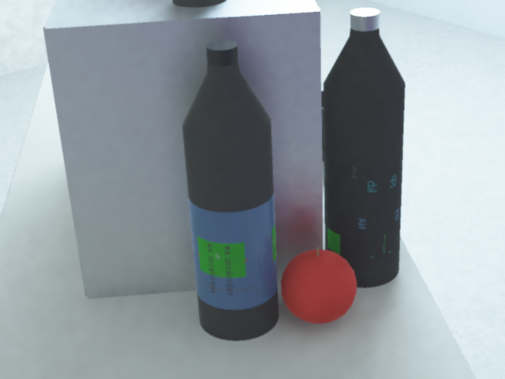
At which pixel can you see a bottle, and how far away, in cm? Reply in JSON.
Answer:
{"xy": [364, 153], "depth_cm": 93.5}

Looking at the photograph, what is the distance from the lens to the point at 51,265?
1.088 m

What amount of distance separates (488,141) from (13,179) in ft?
8.335

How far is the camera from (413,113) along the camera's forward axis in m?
3.793

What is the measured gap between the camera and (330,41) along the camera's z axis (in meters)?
4.754

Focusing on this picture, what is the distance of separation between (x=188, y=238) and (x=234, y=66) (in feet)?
0.789

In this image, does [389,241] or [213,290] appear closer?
[213,290]

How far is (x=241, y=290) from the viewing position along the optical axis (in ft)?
2.967

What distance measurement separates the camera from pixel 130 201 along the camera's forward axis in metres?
0.966

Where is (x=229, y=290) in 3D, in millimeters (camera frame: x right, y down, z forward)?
(-24, 104, 905)

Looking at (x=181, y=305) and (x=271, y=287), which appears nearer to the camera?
(x=271, y=287)

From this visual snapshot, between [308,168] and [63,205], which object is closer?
[308,168]

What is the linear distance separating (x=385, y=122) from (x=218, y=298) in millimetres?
254

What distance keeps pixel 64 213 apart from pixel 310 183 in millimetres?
404

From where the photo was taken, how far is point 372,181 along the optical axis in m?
0.951

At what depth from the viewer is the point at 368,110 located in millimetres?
913

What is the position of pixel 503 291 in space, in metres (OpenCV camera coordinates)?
(0.727, 0.297, 2.552)

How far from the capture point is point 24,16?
4472 millimetres
